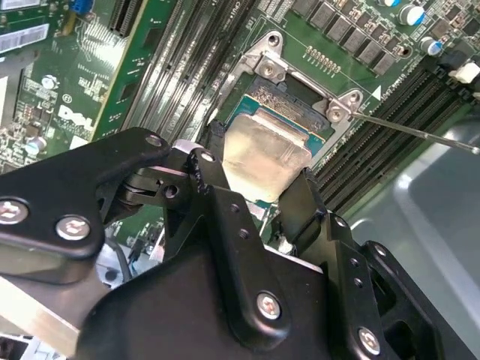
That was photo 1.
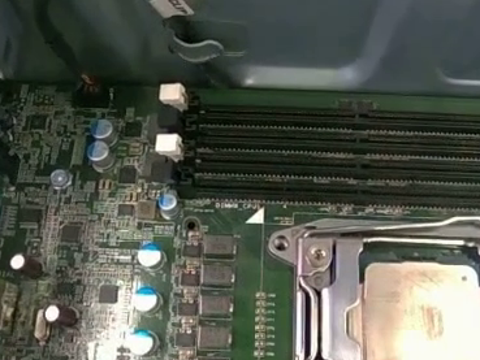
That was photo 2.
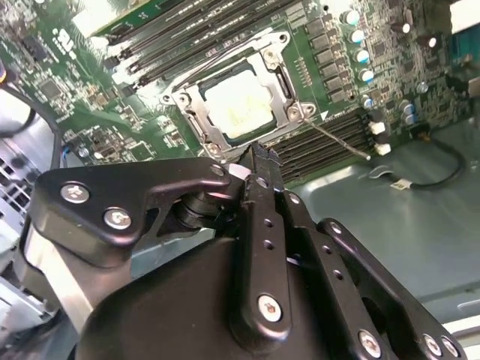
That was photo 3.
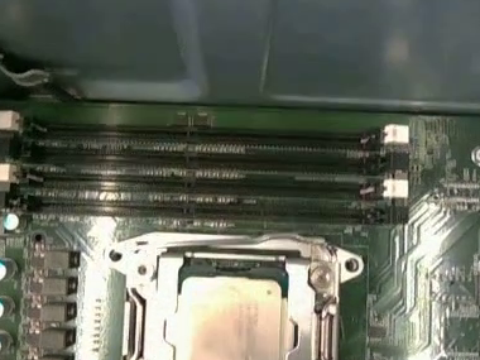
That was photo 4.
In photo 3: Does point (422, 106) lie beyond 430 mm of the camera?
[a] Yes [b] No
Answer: b
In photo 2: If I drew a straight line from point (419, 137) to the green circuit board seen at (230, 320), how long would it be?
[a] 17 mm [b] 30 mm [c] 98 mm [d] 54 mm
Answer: c
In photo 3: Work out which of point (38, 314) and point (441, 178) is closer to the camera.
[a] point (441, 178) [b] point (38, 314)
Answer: a
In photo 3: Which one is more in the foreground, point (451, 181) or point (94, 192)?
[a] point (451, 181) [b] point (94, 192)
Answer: b
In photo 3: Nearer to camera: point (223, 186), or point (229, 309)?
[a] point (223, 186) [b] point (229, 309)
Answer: b
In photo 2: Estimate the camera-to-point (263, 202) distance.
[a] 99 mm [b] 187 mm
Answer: b
